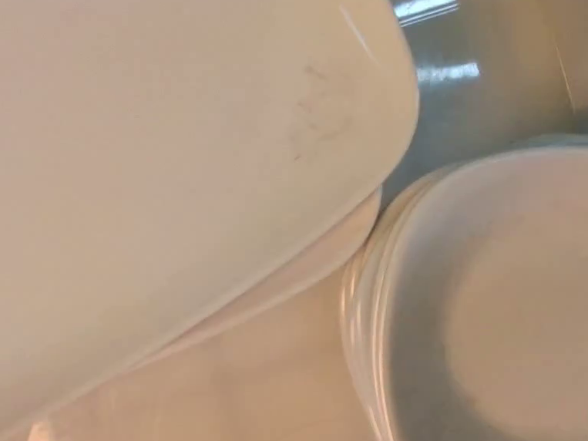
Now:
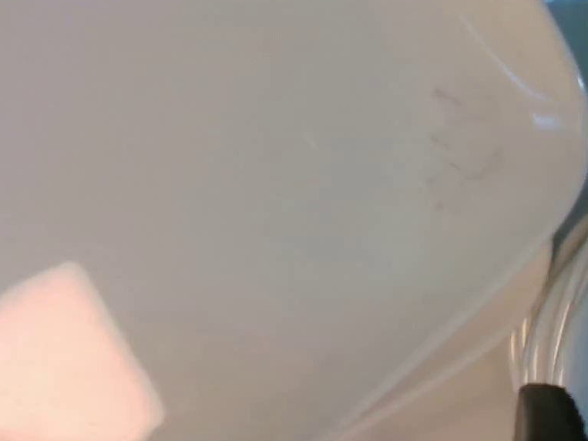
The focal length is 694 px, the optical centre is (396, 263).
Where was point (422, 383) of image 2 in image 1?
[264, 305]
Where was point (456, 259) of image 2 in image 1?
[305, 201]
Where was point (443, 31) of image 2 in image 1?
[316, 18]
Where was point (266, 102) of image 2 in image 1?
[164, 48]
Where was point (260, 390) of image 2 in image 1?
[120, 291]
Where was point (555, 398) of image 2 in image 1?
on the gripper
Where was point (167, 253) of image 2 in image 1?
[56, 160]
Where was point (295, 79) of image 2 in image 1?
[192, 35]
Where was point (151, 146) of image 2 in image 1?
[59, 66]
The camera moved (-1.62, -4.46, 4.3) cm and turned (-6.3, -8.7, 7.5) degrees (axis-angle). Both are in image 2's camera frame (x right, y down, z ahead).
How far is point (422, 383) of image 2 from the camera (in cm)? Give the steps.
Match in image 1: (264, 305)
Lens distortion: small
Corrected for the turn = (264, 305) rotated by (6.3, 8.7, -7.5) degrees = (372, 238)
Shift in y = 238 - 383 = -145 px
Pixels from centre = 238 - 263 = -25 px
Depth = (focal length * move down - pixels from centre * move ahead) / shift = (694 * (-4.46) - (-25) * 4.3) / (-145) = (-3095.24 - (-107.5)) / (-145) = -2987.74 / (-145) = 20.6 cm
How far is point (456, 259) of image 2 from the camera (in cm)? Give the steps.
Match in image 1: (305, 201)
Lens distortion: small
Corrected for the turn = (305, 201) rotated by (6.3, 8.7, -7.5) degrees = (398, 130)
Shift in y = 130 - 259 = -129 px
Pixels from centre = 130 - 263 = -133 px
Depth = (focal length * move down - pixels from centre * move ahead) / shift = (694 * (-4.46) - (-133) * 4.3) / (-129) = (-3095.24 - (-571.9)) / (-129) = -2523.34 / (-129) = 19.6 cm
